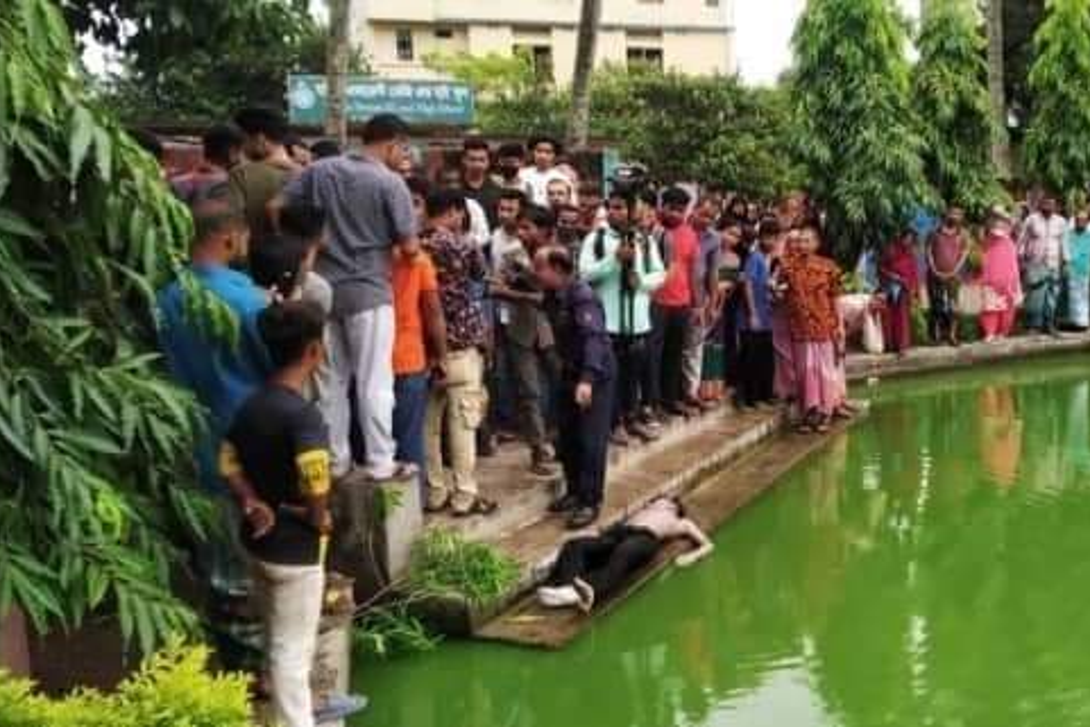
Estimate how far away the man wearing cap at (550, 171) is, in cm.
731.8
